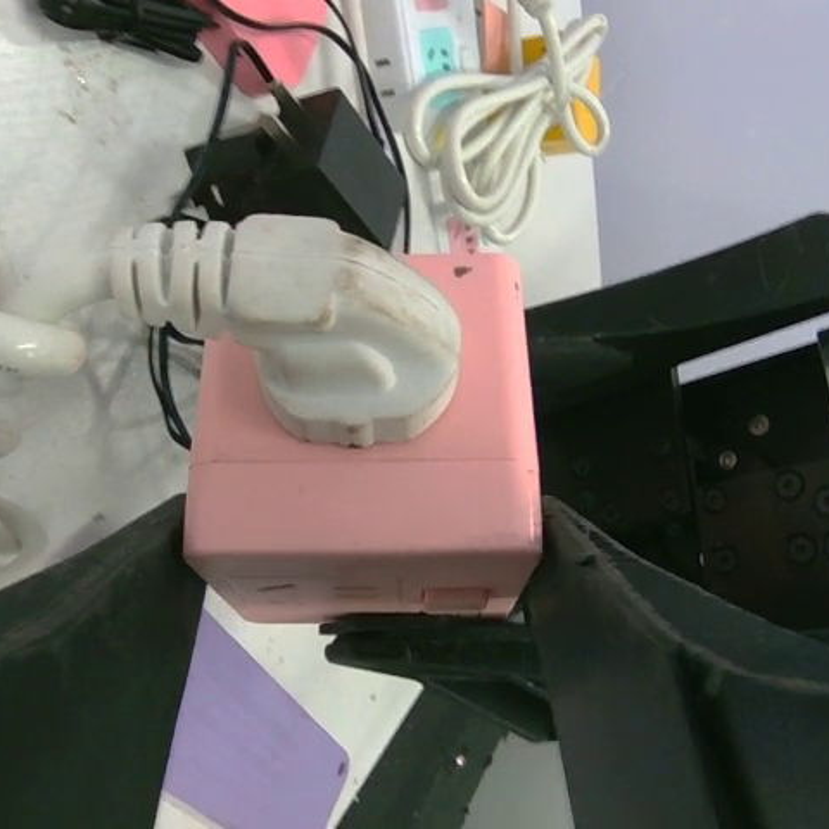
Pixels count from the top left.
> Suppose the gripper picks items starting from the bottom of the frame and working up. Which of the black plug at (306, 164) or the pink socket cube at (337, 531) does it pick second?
The black plug
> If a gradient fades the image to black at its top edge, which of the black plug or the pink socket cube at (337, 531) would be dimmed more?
The black plug
